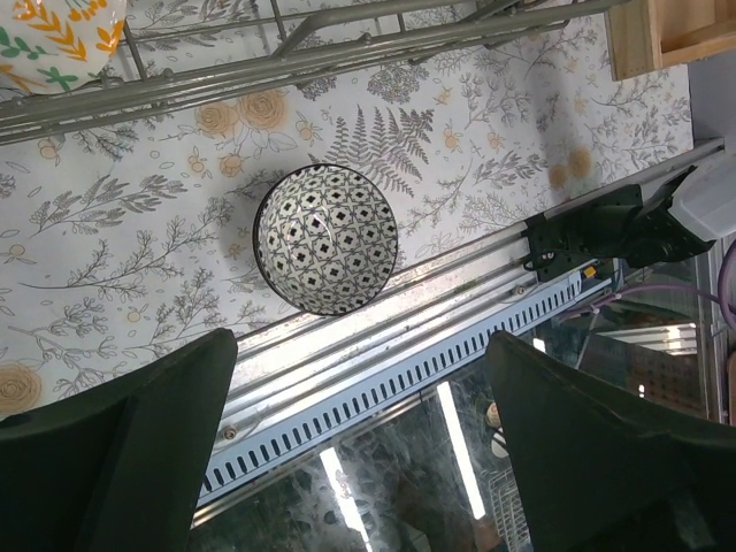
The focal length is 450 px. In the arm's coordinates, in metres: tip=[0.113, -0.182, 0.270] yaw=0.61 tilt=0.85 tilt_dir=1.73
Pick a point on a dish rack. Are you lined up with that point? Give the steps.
Dish rack: at (110, 100)
Spot straight below the gripper: (227, 266)
Error right in the image ≈ -0.073 m
Error up in the image ≈ 0.091 m
Image right, in the arm's axes = (cos(yaw), sin(yaw)) = (cos(0.61), sin(0.61)) = (0.820, 0.573)
Image up, in the arm's axes = (-sin(yaw), cos(yaw)) = (-0.573, 0.820)
Move = error right × image right + error up × image up = -0.073 × (0.820, 0.573) + 0.091 × (-0.573, 0.820) = (-0.112, 0.033) m
Goal = tip + move = (0.113, -0.182) + (-0.112, 0.033) = (0.001, -0.149) m
Distance to move = √((-0.112)² + 0.033²) = 0.117 m
Lined up (within 0.02 m)? 0.117 ≥ 0.02, so no
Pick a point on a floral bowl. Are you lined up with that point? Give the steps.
Floral bowl: at (326, 230)
Spot straight below the gripper: (227, 266)
Error right in the image ≈ 0.062 m
Error up in the image ≈ 0.031 m
Image right, in the arm's axes = (cos(yaw), sin(yaw)) = (cos(0.61), sin(0.61)) = (0.820, 0.573)
Image up, in the arm's axes = (-sin(yaw), cos(yaw)) = (-0.573, 0.820)
Move = error right × image right + error up × image up = 0.062 × (0.820, 0.573) + 0.031 × (-0.573, 0.820) = (0.033, 0.061) m
Goal = tip + move = (0.113, -0.182) + (0.033, 0.061) = (0.146, -0.121) m
Distance to move = √(0.033² + 0.061²) = 0.069 m
Lined up (within 0.02 m)? 0.069 ≥ 0.02, so no
